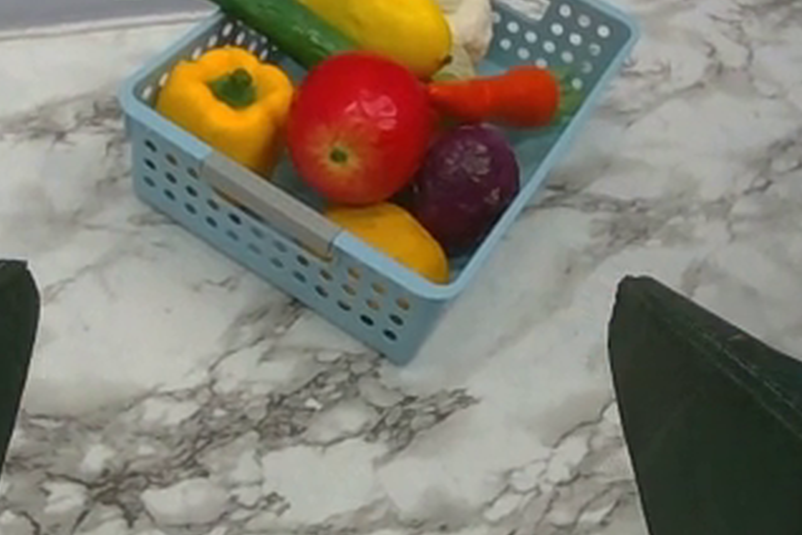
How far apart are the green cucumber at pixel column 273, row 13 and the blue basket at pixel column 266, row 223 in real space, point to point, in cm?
approx 12.5 cm
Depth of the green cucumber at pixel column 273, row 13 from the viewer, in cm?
Roughly 56.5 cm.
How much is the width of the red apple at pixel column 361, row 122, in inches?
2.8 in
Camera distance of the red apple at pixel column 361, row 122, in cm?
Maybe 49.6 cm.
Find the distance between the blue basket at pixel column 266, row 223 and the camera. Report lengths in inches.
I'd say 20.6 in.
